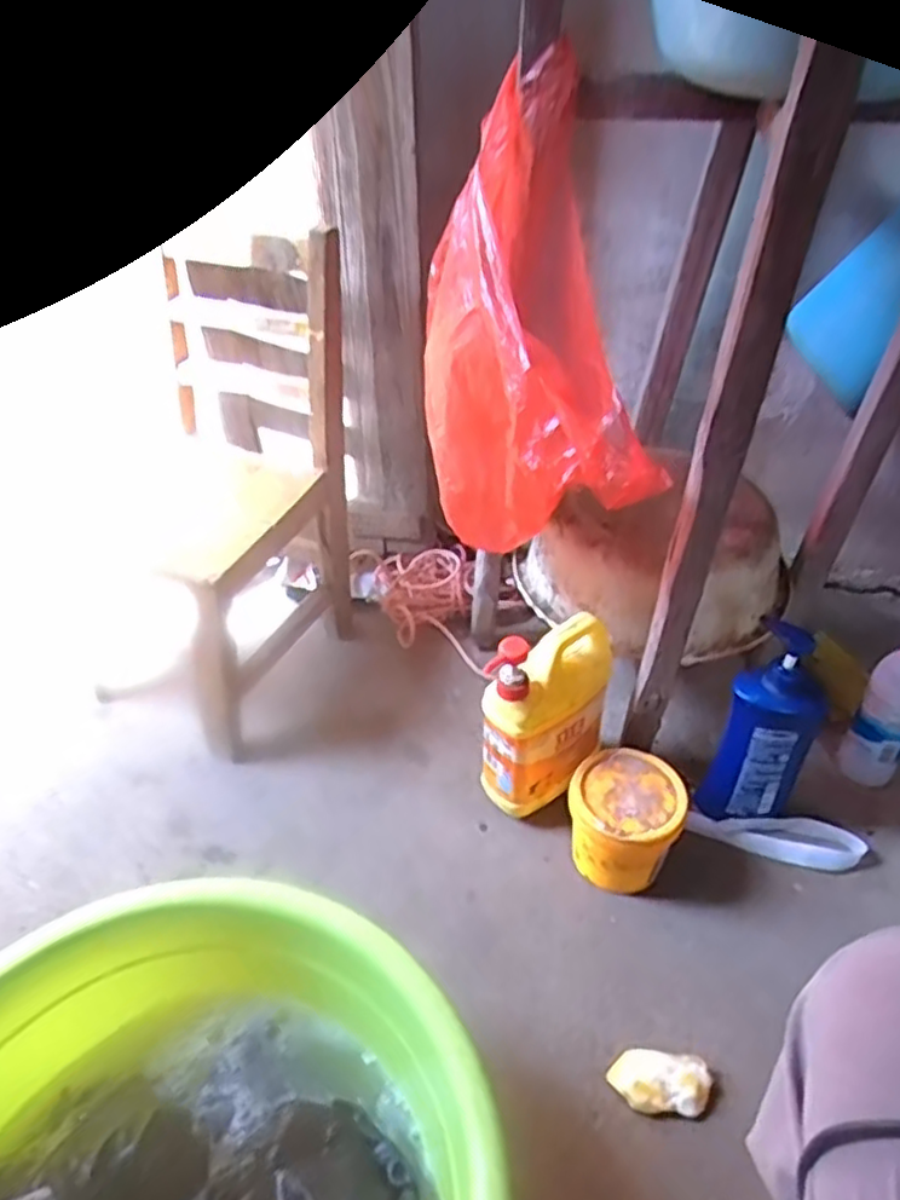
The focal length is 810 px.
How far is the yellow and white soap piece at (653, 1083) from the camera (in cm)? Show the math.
Endpoints: (605, 1076), (712, 1091)
Actual size ~ 9.1 cm
Size in pixels = sqrt((712 - 605)**2 + (1091 - 1076)**2) = 108 px
Depth = focal length * actual size / size in pixels = 810 * 9.1 / 108 = 68.2 cm
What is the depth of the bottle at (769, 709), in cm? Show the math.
Endpoints: (803, 629), (739, 819)
Actual size ~ 20.3 cm
Size in pixels = sqrt((803 - 739)**2 + (819 - 629)**2) = 200 px
Depth = focal length * actual size / size in pixels = 810 * 20.3 / 200 = 82.2 cm
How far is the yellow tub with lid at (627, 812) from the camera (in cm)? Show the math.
Endpoints: (625, 747), (625, 895)
Actual size ~ 15.2 cm
Size in pixels = 895 - 747 = 148 px
Depth = focal length * actual size / size in pixels = 810 * 15.2 / 148 = 83.2 cm
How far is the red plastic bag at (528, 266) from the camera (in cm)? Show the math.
Endpoints: (511, 62), (614, 509)
Actual size ~ 40.1 cm
Size in pixels = sqrt((614 - 511)**2 + (509 - 62)**2) = 459 px
Depth = focal length * actual size / size in pixels = 810 * 40.1 / 459 = 70.8 cm
